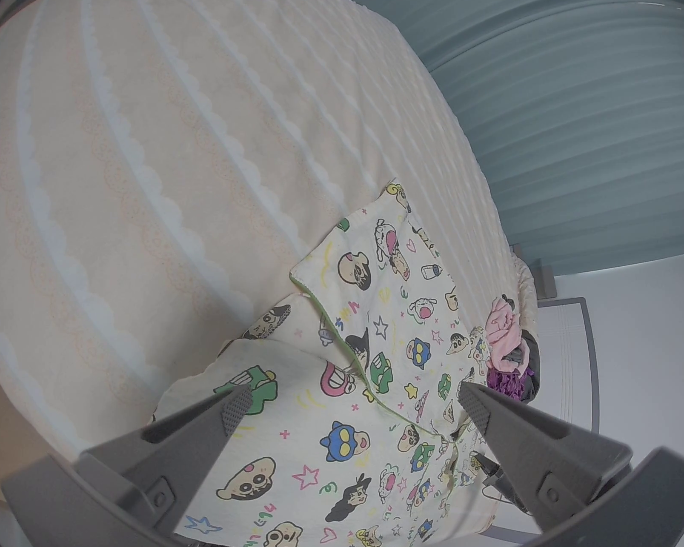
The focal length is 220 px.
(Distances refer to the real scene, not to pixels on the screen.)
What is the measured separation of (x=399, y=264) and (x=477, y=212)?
59.2cm

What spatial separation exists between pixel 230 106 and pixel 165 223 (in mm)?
135

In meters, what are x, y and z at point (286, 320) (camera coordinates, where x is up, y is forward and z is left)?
(-0.038, 0.178, 0.046)

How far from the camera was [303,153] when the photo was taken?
22.5cm

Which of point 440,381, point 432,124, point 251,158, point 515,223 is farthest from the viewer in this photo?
point 515,223

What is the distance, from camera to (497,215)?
3.311 feet

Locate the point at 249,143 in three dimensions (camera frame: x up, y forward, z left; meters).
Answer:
(0.122, 0.184, 0.089)

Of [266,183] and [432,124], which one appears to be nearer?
[266,183]

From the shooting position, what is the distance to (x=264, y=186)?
0.189 m

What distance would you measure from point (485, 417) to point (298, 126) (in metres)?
0.296

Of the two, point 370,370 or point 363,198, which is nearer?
point 370,370

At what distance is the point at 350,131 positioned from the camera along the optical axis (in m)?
0.287

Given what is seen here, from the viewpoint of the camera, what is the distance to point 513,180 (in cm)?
112.5

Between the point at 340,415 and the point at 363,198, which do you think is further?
the point at 363,198

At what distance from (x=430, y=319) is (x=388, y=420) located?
0.163 m

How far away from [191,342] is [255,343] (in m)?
0.046

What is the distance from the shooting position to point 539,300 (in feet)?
4.119

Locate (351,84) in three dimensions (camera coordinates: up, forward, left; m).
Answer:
(0.335, 0.319, -0.012)

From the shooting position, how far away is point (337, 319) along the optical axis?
0.189m

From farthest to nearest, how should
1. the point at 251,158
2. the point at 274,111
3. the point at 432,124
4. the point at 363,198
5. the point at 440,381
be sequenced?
the point at 432,124 > the point at 440,381 > the point at 363,198 > the point at 274,111 > the point at 251,158

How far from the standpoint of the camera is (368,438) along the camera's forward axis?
8.02 inches

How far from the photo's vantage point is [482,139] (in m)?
1.079

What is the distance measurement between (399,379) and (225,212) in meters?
0.259
